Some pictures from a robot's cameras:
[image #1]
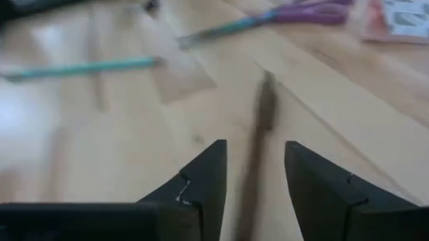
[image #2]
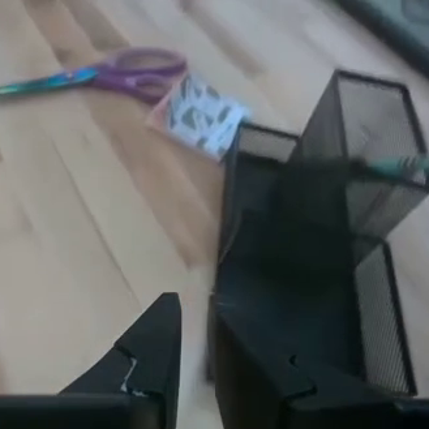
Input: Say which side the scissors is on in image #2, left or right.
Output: left
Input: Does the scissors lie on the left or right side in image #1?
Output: right
